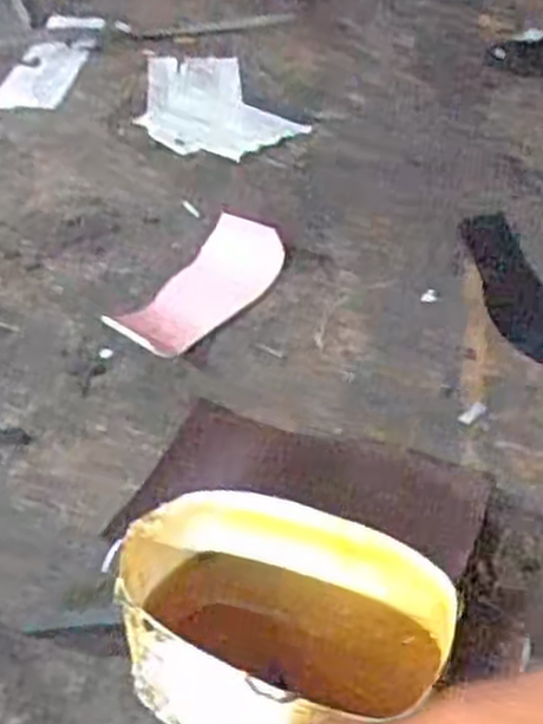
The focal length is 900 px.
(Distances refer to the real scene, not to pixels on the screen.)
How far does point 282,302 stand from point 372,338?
0.102 metres

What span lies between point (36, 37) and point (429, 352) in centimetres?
78.8

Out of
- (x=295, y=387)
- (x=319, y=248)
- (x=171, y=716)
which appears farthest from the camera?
(x=319, y=248)

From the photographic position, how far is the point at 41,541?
705mm

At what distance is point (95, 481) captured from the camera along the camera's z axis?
29.61 inches

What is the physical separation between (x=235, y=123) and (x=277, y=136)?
0.059 metres

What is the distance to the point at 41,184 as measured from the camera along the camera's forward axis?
3.503ft

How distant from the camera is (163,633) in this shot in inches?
19.78

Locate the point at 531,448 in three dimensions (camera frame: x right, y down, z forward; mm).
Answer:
(228, 76, 766)

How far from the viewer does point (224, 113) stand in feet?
3.840

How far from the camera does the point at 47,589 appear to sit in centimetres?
67.0

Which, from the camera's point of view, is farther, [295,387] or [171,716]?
[295,387]

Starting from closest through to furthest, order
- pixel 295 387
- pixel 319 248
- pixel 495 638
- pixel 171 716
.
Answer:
pixel 171 716, pixel 495 638, pixel 295 387, pixel 319 248

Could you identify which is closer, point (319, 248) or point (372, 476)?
point (372, 476)

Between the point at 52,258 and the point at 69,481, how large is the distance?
0.995 feet

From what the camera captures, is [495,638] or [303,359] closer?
[495,638]

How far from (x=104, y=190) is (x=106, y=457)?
39.8 cm

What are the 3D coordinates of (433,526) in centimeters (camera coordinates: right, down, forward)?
(12.8, 12.9, 69.3)

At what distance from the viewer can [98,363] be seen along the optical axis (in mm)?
848

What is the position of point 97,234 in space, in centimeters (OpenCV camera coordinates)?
(-18.3, -13.5, 100.3)

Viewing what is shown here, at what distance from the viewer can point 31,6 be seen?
1.352m

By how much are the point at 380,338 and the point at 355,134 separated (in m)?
0.413

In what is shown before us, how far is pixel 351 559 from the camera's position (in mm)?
567
